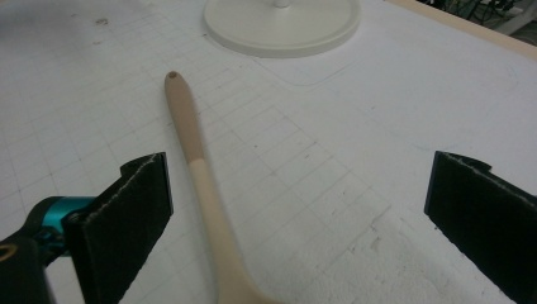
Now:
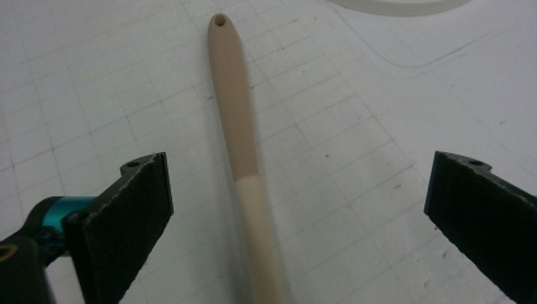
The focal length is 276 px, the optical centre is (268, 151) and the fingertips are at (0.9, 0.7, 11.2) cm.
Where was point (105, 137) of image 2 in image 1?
[92, 160]
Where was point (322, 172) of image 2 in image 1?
[253, 156]
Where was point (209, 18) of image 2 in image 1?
[165, 75]
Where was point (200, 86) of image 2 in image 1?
[162, 118]
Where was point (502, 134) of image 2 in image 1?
[374, 114]
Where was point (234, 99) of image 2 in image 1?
[186, 119]
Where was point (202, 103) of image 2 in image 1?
[163, 128]
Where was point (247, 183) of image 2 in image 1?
[197, 164]
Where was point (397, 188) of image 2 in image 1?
[306, 157]
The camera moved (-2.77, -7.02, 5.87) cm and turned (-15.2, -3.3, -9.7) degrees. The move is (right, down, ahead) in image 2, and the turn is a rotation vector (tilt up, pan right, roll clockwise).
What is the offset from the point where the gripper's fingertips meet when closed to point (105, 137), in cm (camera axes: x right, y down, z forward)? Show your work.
In image 1: (92, 160)
Lens distortion: small
With the camera's turn undone = (92, 160) rotated by (15.2, 3.3, 9.7) degrees = (114, 58)
Shift in y = 58 - 137 = -79 px
Pixels from centre = 58 - 151 = -93 px
Depth = (focal length * move down - pixels from centre * move ahead) / shift = (276 * (-7.02) - (-93) * 5.87) / (-79) = (-1937.52 - (-545.91)) / (-79) = -1391.61 / (-79) = 17.6 cm
Right of the camera = (x - centre x) * depth / focal length = (105 - 268) * 17.6 / 276 = -10.4 cm
Down from the camera = (y - centre y) * depth / focal length = (137 - 151) * 17.6 / 276 = -0.9 cm
Offset = (right, down, depth) - fingertips = (-10.4, -0.9, 17.6) - (0.9, 0.7, 11.2) = (-11.3, -1.6, 6.4) cm
Between the fingers? no
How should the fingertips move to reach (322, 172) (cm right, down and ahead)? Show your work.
In image 1: (253, 156)
Lens distortion: small
With the camera's turn undone = (253, 156) rotated by (15.2, 3.3, 9.7) degrees = (274, 80)
Shift in y = 80 - 172 = -92 px
Pixels from centre = 80 - 151 = -71 px
Depth = (focal length * move down - pixels from centre * move ahead) / shift = (276 * (-7.02) - (-71) * 5.87) / (-92) = (-1937.52 - (-416.77)) / (-92) = -1520.75 / (-92) = 16.5 cm
Right of the camera = (x - centre x) * depth / focal length = (322 - 268) * 16.5 / 276 = 3.2 cm
Down from the camera = (y - centre y) * depth / focal length = (172 - 151) * 16.5 / 276 = 1.3 cm
Offset = (right, down, depth) - fingertips = (3.2, 1.3, 16.5) - (0.9, 0.7, 11.2) = (2.3, 0.6, 5.3) cm
Between the fingers? no
